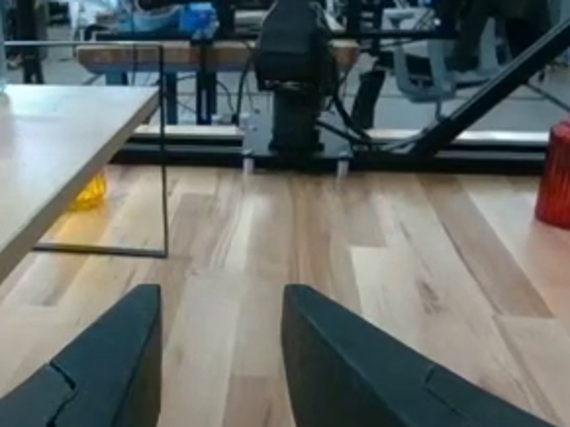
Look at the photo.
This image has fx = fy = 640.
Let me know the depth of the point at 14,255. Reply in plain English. The point at 14,255 appears at a camera distance of 227 millimetres.
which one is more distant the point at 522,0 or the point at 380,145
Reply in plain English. As for the point at 522,0 and the point at 380,145, the farther away is the point at 522,0.
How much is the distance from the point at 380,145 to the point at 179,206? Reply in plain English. The straight-line distance between the point at 380,145 and the point at 179,206 is 259 millimetres.
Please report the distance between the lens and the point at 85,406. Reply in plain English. The depth of the point at 85,406 is 62 millimetres.
